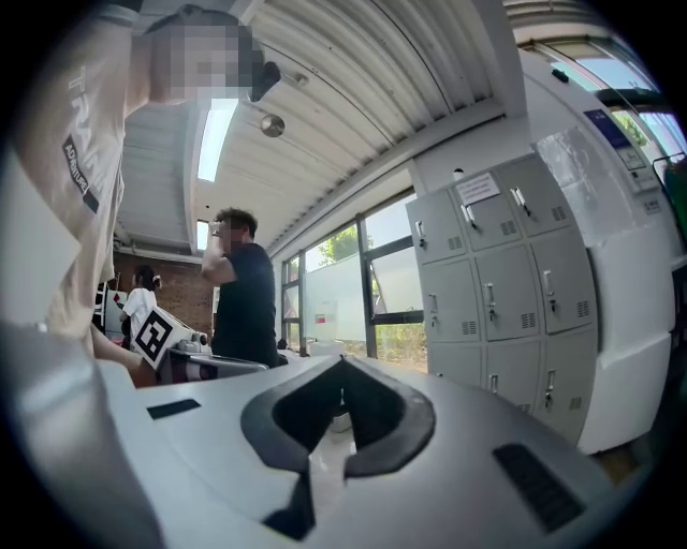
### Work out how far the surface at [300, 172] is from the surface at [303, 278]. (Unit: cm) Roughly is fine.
It's about 208 centimeters.

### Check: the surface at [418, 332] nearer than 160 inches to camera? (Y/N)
Y

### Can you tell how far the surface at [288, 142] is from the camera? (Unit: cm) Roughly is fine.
Depth: 139 centimeters.

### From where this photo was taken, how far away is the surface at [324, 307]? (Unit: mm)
Looks like 1769 millimeters.

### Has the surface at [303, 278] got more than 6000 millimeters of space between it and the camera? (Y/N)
N

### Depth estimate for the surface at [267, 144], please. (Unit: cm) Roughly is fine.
Close to 136 centimeters.

